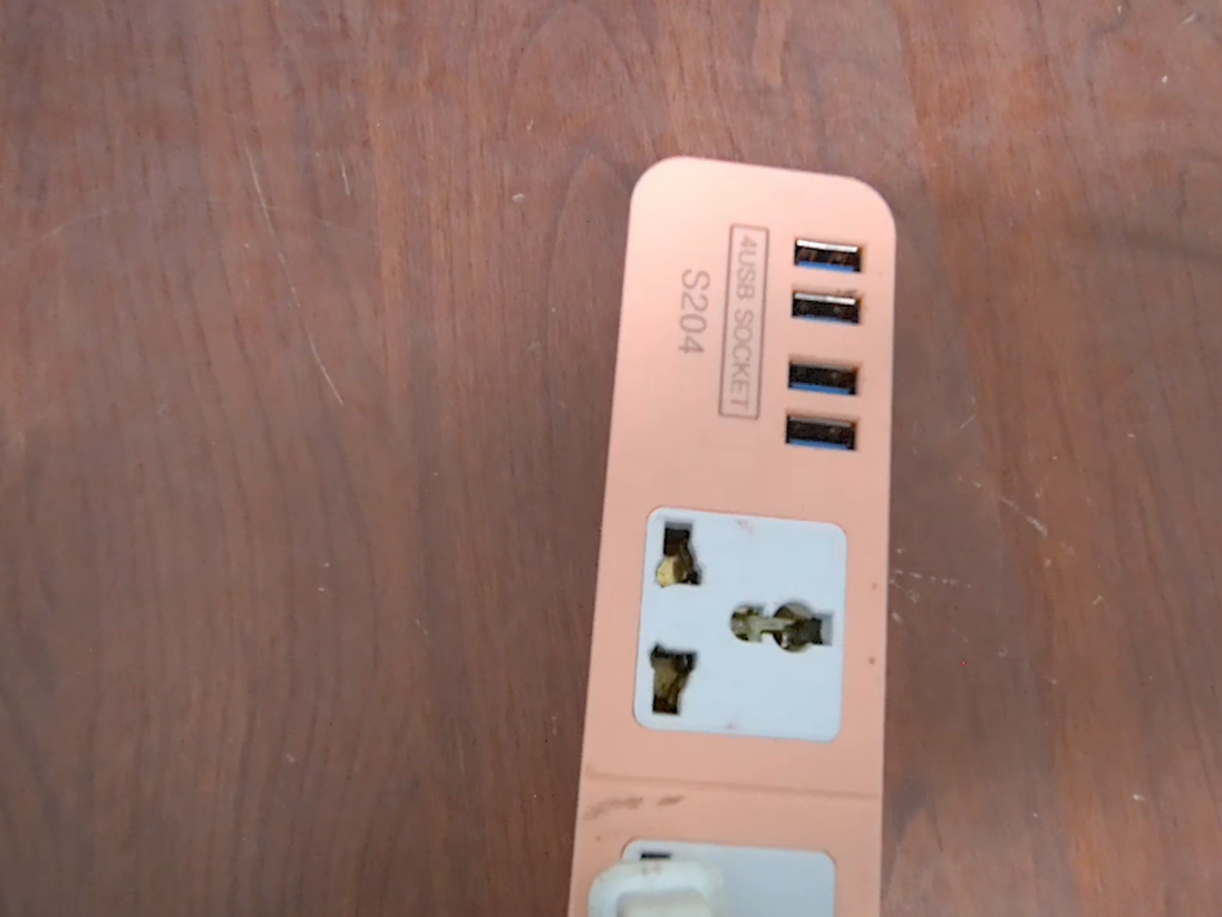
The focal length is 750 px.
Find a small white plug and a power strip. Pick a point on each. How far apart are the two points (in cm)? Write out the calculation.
Small white plug: at (661, 897), depth: about 9.5 cm
Power strip: at (735, 712), depth: about 13.9 cm
Gap in the image plane: about 1.8 cm
Depth gap = 13.9 - 9.5 = 4.4 cm
Straight-line distance = sqrt(gap in the image plane^2 + depth gap^2) = sqrt(1.8^2 + 4.4^2) = 4.8 cm
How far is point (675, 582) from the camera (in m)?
0.142
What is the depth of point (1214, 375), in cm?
18.2
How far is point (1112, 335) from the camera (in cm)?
18.1
